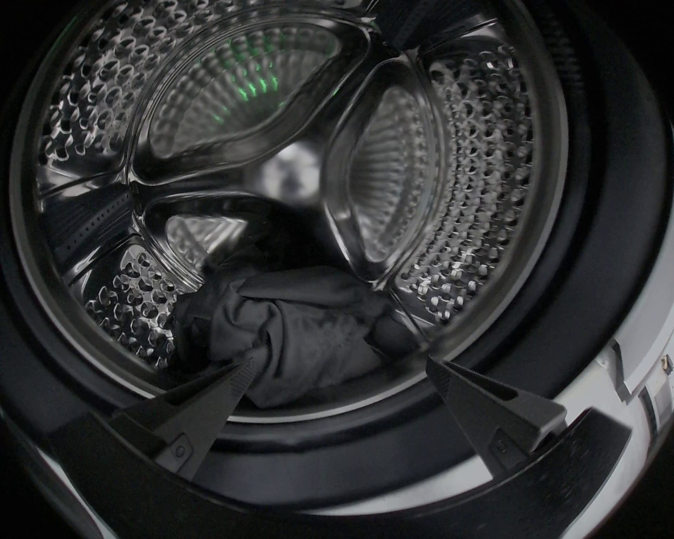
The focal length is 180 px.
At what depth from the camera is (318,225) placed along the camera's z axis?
0.239 metres

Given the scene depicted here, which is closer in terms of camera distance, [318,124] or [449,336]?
[449,336]

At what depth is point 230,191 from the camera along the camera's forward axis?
0.637 ft

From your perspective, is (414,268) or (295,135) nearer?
(295,135)

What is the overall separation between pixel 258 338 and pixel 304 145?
0.666 feet

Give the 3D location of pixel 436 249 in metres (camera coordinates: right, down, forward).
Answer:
(0.168, -0.033, 0.280)

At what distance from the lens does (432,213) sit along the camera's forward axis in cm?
29.8

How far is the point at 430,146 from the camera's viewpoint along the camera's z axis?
0.852ft

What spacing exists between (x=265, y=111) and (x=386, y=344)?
28.3cm

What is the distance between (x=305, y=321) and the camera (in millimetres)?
146

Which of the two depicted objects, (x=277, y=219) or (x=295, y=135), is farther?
(x=277, y=219)

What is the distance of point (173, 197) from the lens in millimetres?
188

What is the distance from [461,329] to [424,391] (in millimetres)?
58

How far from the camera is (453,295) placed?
232 mm

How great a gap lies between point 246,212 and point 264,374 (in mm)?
202

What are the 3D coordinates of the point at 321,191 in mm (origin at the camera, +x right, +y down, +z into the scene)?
(-19, -95, 214)

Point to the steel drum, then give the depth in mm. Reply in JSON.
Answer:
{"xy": [457, 176], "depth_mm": 233}

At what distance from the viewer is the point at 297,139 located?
0.176 metres
